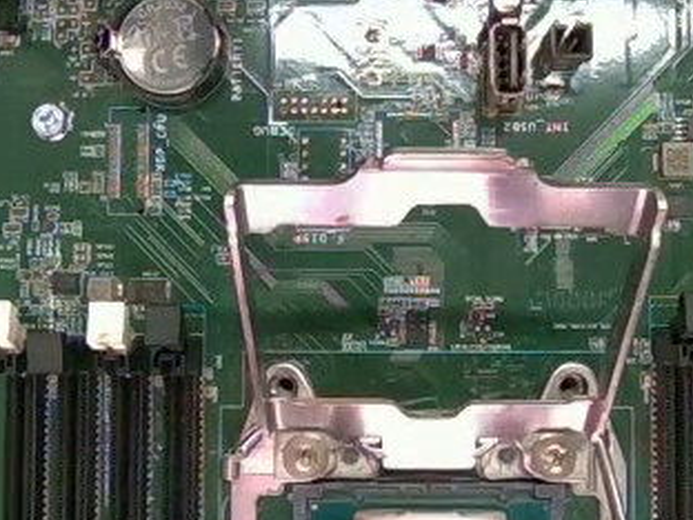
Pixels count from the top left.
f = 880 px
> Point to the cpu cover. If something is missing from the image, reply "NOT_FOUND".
x=438, y=174
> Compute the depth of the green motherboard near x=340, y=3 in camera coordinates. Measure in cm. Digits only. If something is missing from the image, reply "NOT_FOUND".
17.5
